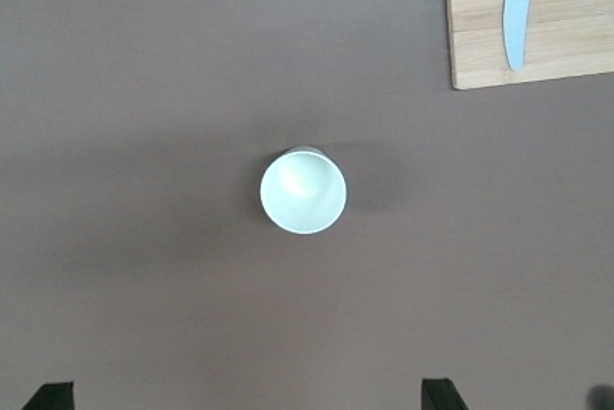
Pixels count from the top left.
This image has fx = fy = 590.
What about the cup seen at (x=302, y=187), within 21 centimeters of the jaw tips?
no
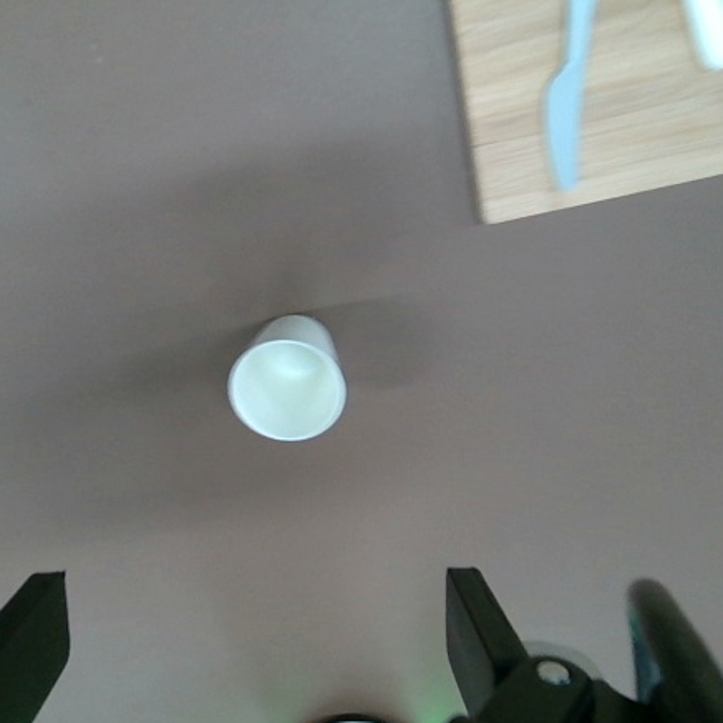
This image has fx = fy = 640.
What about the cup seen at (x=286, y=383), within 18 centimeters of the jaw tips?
no
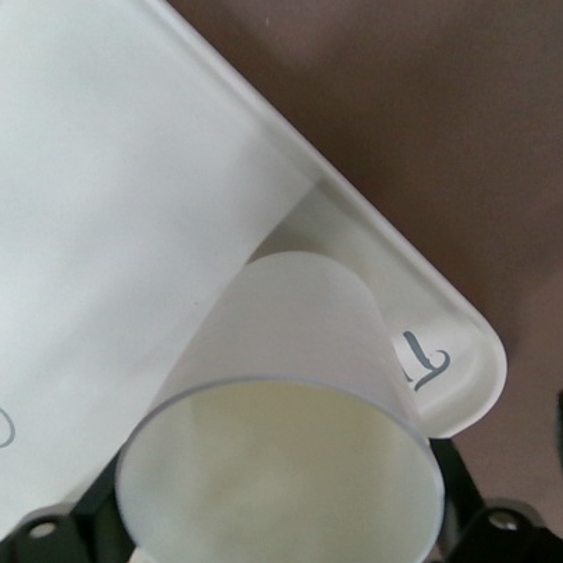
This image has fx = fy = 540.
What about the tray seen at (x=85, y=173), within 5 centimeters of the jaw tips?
no
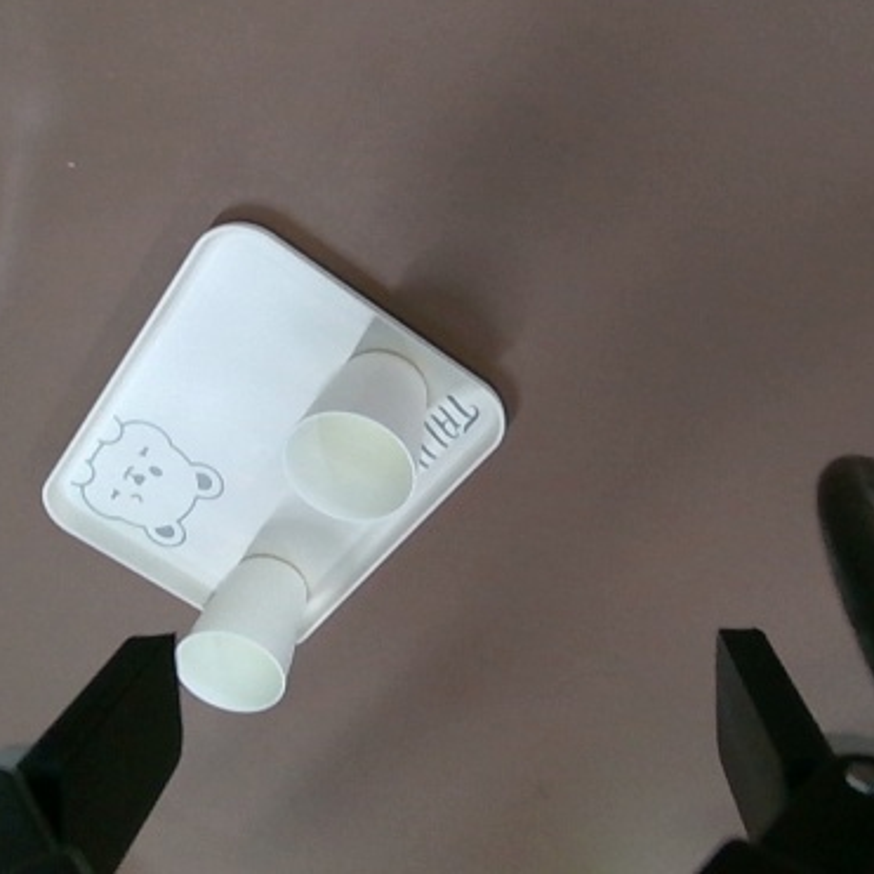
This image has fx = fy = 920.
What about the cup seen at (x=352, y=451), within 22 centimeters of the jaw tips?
no
